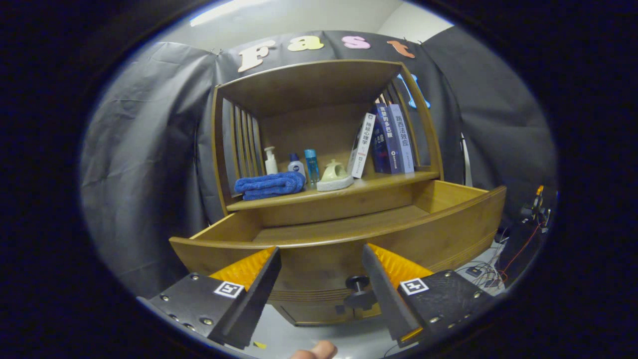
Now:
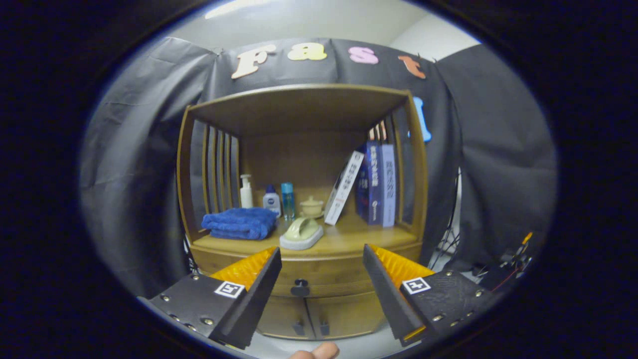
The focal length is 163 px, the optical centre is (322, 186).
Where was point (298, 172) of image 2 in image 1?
[317, 142]
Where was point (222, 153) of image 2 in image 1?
[245, 129]
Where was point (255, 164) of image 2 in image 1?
[275, 140]
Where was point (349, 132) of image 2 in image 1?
[356, 104]
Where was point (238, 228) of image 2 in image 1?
[274, 183]
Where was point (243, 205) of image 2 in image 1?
[270, 173]
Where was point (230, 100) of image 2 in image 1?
[251, 78]
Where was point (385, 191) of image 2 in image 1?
[400, 140]
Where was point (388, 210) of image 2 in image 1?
[406, 157]
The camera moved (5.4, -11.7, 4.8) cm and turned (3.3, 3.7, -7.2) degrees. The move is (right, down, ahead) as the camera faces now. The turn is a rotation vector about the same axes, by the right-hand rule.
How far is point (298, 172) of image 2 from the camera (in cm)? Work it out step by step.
Same point in image 1: (317, 142)
Lens distortion: too large to triangulate
Estimated depth ~ 64.1 cm
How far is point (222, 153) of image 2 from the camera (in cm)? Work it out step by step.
Same point in image 1: (245, 129)
Lens distortion: too large to triangulate
Estimated depth ~ 46.2 cm
